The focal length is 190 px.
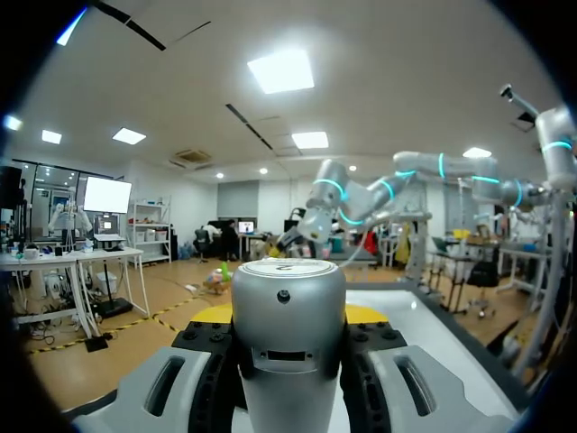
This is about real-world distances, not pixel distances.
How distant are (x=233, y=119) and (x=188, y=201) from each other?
138.97 inches

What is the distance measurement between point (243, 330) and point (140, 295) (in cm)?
300.2

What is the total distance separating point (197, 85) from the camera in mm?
1599

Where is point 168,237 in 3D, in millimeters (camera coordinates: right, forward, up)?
(-3267, 4236, -381)

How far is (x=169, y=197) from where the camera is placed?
4.279m

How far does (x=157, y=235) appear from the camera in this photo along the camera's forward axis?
12.634 feet

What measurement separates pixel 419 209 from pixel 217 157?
4.085 metres

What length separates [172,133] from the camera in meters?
2.628

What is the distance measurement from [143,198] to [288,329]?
5.199m

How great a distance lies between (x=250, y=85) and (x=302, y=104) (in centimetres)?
76.3

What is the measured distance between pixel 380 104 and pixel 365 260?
6.583ft

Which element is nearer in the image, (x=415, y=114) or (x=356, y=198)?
(x=356, y=198)

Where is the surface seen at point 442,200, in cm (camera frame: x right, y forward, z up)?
(436.4, 431.1, 65.6)

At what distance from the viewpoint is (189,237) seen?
5.116 meters

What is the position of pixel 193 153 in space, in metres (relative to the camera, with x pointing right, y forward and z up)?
(-2.211, 3.639, 1.542)

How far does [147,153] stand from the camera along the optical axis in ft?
10.529

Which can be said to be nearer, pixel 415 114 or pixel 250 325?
pixel 250 325

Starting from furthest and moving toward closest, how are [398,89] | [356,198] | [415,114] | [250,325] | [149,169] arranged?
[149,169] > [415,114] > [398,89] > [356,198] > [250,325]

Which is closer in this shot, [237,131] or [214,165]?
[237,131]

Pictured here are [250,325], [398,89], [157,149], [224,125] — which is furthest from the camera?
[157,149]

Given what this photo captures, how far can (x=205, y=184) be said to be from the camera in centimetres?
567.6

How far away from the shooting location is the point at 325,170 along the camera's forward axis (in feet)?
1.970

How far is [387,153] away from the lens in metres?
3.519
